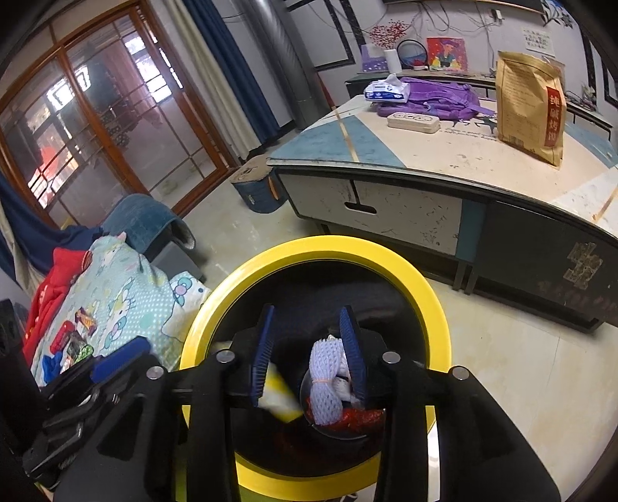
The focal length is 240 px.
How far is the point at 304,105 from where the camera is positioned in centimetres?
190.1

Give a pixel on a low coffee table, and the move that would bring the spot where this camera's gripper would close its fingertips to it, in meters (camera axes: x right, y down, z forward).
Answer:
[444,162], offset (0.298, -0.234, 0.297)

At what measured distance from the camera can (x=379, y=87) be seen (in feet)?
2.165

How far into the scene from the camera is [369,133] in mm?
634

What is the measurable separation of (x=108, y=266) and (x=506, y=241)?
863 millimetres

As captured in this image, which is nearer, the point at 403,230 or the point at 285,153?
the point at 403,230

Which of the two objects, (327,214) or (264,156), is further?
(264,156)

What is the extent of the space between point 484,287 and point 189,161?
2.280 metres

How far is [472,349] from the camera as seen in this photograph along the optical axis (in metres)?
0.512

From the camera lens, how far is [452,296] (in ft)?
2.099

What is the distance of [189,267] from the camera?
1062mm

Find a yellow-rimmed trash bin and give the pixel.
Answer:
[320,247]

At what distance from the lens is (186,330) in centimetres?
24.5

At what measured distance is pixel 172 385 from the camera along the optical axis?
0.198 ft

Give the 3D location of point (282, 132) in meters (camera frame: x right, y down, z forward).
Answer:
(-0.246, -1.242, 2.198)

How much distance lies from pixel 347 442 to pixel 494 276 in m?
0.533

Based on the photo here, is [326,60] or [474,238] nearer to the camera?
[474,238]

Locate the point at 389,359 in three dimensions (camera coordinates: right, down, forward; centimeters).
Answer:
(2.9, 3.7, 7.4)

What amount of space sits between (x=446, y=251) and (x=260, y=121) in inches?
75.76
